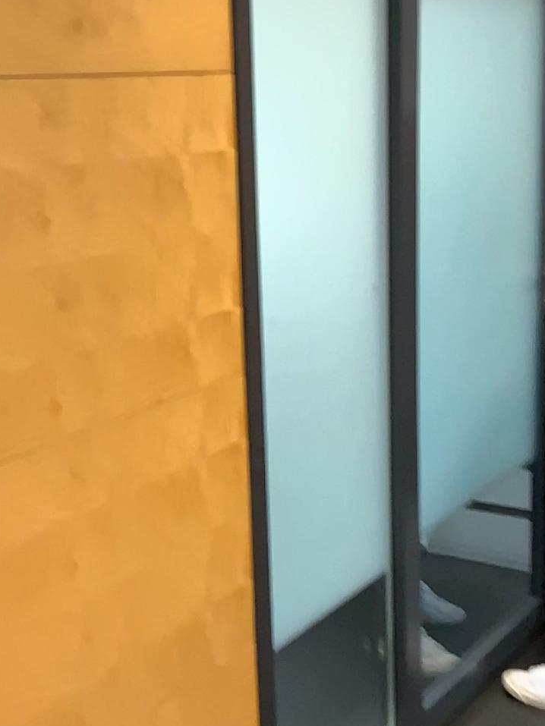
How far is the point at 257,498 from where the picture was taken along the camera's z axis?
219cm

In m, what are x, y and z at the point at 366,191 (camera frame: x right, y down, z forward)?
(0.19, -0.35, 2.52)

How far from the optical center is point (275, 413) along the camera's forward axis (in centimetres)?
222

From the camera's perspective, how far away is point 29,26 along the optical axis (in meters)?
1.58

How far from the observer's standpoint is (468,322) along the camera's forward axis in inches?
124

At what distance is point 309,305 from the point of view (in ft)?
7.61

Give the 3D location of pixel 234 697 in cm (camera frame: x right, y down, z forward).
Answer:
(-7, 61, 219)

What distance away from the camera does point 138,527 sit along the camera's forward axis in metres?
1.89

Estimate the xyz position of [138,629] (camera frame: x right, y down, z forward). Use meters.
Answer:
(-0.21, 0.43, 1.92)

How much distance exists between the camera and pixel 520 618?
3.41 m

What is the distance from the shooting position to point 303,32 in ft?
7.22

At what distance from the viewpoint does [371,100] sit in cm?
246
